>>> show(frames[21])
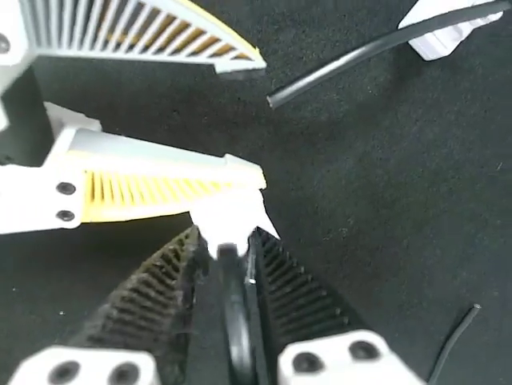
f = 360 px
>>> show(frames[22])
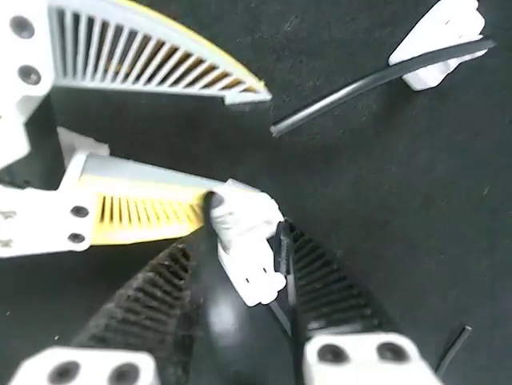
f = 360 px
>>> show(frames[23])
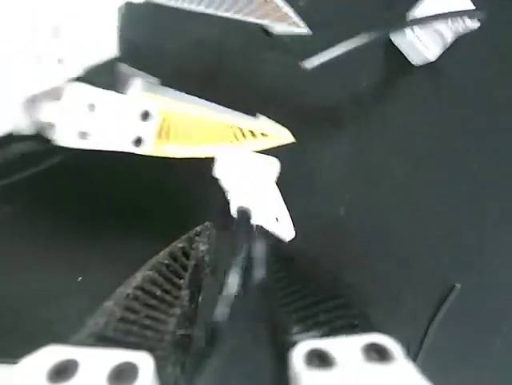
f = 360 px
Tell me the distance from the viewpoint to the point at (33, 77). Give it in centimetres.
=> 9.6 centimetres
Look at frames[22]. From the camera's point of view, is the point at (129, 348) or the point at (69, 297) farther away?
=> the point at (69, 297)
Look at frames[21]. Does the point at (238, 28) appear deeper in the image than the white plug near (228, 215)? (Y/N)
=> Y
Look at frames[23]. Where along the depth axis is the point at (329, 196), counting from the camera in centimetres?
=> 25.6 centimetres
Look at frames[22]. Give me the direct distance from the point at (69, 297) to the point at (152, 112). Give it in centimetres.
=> 11.5 centimetres
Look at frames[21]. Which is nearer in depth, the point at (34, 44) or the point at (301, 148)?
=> the point at (34, 44)
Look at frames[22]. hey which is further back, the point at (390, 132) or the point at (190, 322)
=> the point at (390, 132)
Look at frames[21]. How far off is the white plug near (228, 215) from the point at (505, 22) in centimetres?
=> 21.8 centimetres
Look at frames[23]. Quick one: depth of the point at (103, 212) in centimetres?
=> 22.0 centimetres
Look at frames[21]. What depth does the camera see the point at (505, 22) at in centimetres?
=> 22.1 centimetres
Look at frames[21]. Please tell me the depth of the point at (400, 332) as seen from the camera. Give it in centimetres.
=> 26.2 centimetres
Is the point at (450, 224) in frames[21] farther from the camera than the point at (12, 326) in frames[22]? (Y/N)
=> Y
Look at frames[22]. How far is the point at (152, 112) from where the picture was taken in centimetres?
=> 19.9 centimetres
